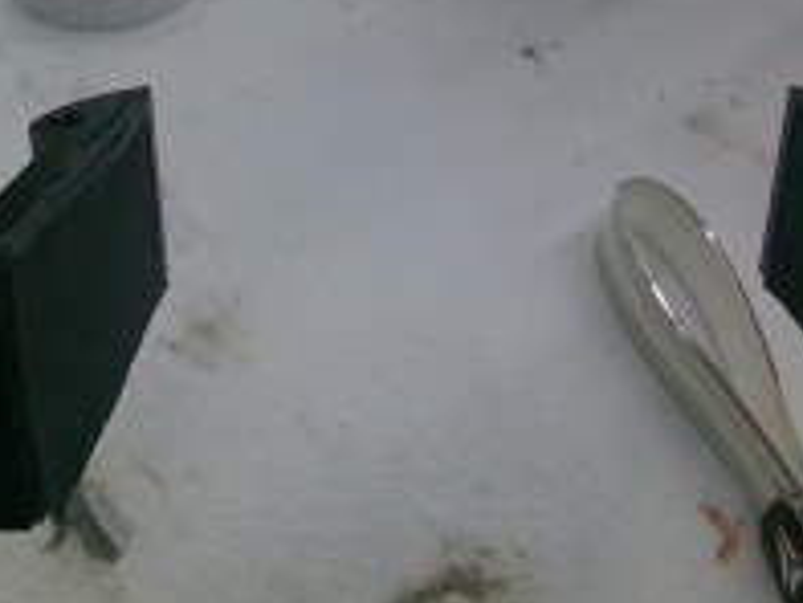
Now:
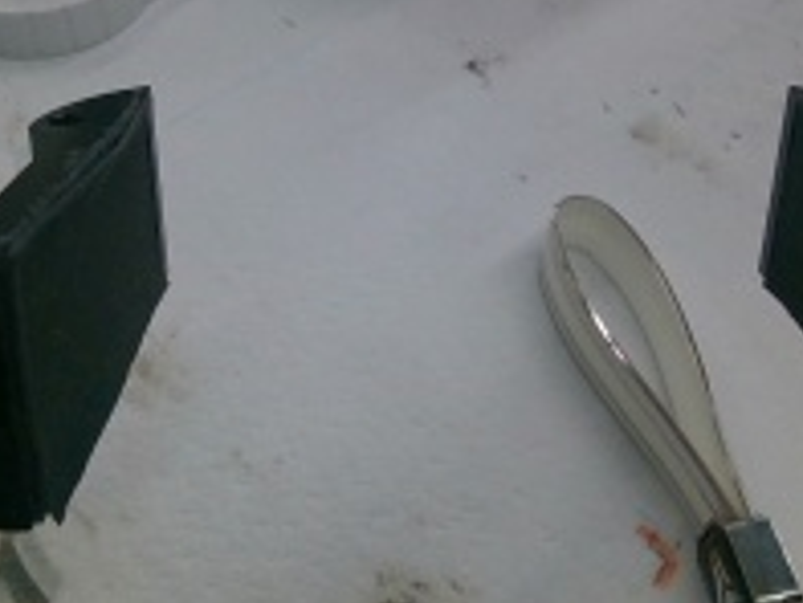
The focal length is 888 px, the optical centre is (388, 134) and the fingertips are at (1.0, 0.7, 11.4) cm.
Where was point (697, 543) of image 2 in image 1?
[761, 521]
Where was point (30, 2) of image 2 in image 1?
out of view
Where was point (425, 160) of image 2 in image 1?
[484, 142]
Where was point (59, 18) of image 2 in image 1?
out of view
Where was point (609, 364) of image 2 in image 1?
[673, 343]
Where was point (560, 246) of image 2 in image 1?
[621, 228]
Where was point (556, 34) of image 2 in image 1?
[611, 24]
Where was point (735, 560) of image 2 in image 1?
out of view
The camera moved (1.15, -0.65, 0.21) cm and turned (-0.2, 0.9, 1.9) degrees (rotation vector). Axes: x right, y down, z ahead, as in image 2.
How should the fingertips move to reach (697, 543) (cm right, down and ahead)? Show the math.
Same point in image 1: (761, 521)
Lens distortion: small
Corrected for the turn = (761, 521) rotated by (0.2, -0.9, -1.9) degrees = (757, 503)
Parallax in x = 757 - 697 = 60 px
Pixels from centre = 757 - 388 = 369 px
Depth = (focal length × move right - pixels from centre × move ahead) / parallax = (888 × 1.15 - 369 × 0.21) / 60 = (1021.2 - 77.49) / 60 = 943.71 / 60 = 15.7 cm
Right of the camera = (x - centre x) × depth / focal length = (697 - 388) × 15.7 / 888 = 5.5 cm
Down from the camera = (y - centre y) × depth / focal length = (543 - 134) × 15.7 / 888 = 7.2 cm
From the fingertips = (right, down, depth) - fingertips = (5.5, 7.2, 15.7) - (1.0, 0.7, 11.4) = (4.5, 6.5, 4.3) cm
Between the fingers? no
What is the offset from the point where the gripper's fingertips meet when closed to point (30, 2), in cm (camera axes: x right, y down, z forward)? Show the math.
Same point in image 1: out of view, so can't triangulate
Depth ≈ 25.1 cm
Right of the camera = (x - centre x) × depth / focal length = (30 - 388) × 25.1 / 888 = -10.1 cm
Down from the camera = (y - centre y) × depth / focal length = (2 - 134) × 25.1 / 888 = -3.7 cm
From the fingertips = (right, down, depth) - fingertips = (-10.1, -3.7, 25.1) - (1.0, 0.7, 11.4) = (-11.1, -4.4, 13.7) cm
Between the fingers? no
